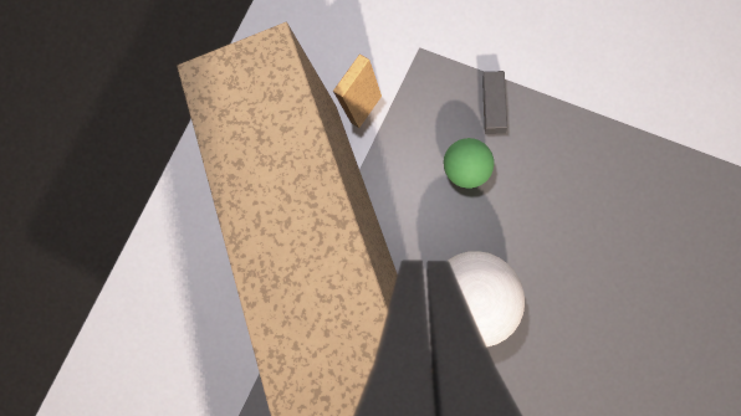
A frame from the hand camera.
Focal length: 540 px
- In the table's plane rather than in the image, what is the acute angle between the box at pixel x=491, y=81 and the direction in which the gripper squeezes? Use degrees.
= 89
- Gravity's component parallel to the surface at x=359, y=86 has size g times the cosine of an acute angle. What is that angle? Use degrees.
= 0
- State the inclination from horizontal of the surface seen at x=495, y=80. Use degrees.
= 0
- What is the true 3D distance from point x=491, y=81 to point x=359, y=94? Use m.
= 0.112
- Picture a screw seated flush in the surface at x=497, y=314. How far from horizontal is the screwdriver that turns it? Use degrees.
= 60
